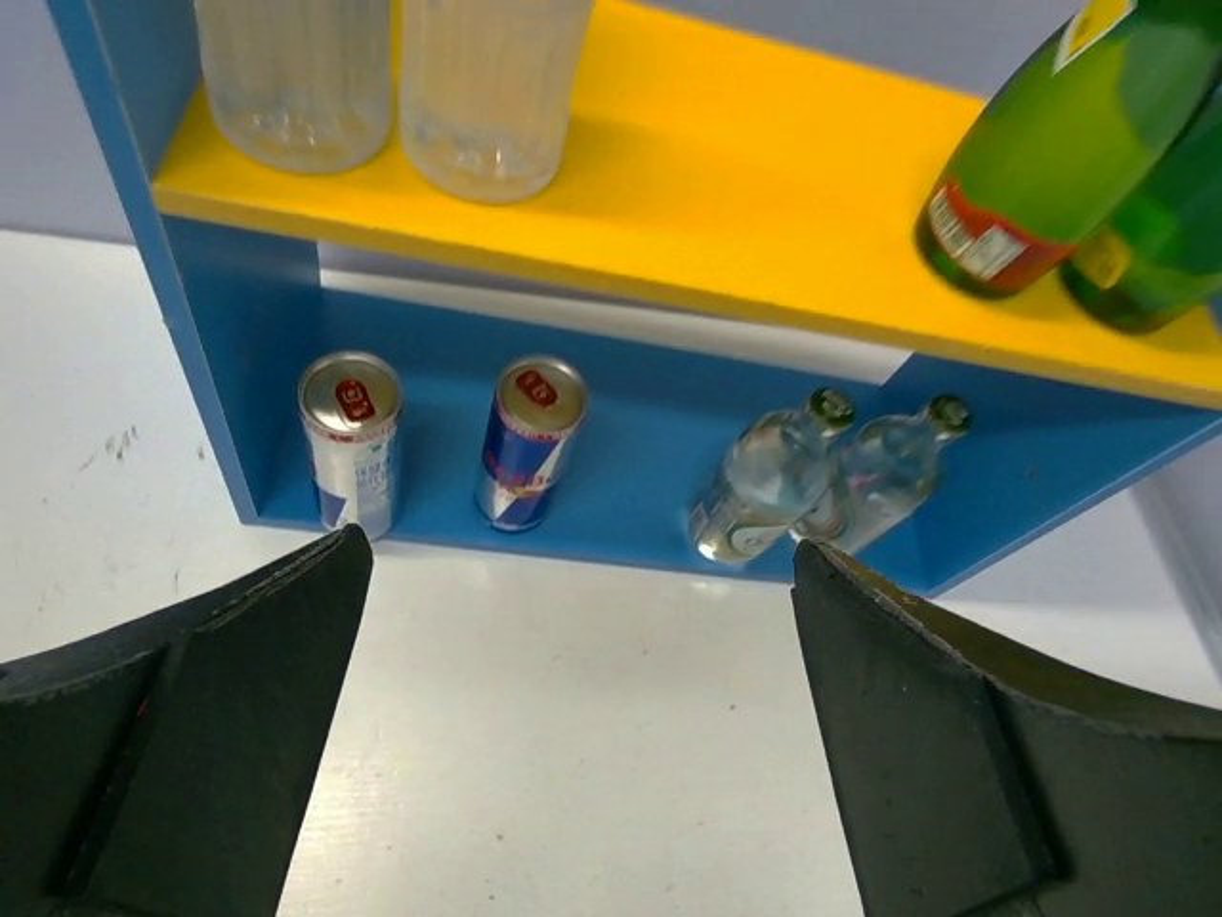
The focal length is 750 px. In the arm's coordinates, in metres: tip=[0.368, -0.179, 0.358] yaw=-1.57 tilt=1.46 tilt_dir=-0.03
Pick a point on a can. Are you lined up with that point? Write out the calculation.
Can: pixel (350, 392)
Spot straight below the gripper: (434, 806)
Offset right in the picture: about -0.077 m
Offset up in the picture: about 0.171 m
Picture right, in the arm's axes = (cos(yaw), sin(yaw)) = (cos(-1.57), sin(-1.57)) = (0.001, -1.000)
Picture up, in the arm's axes = (-sin(yaw), cos(yaw)) = (1.000, 0.001)
Move = offset right * picture right + offset up * picture up = -0.077 * (0.001, -1.000) + 0.171 * (1.000, 0.001) = (0.171, 0.077) m
Goal = tip + move = (0.368, -0.179) + (0.171, 0.077) = (0.539, -0.102) m
Length of the move = sqrt(0.171^2 + 0.077^2) = 0.188 m
Lined up (within 0.02 m)? 0.188 >= 0.02, so no
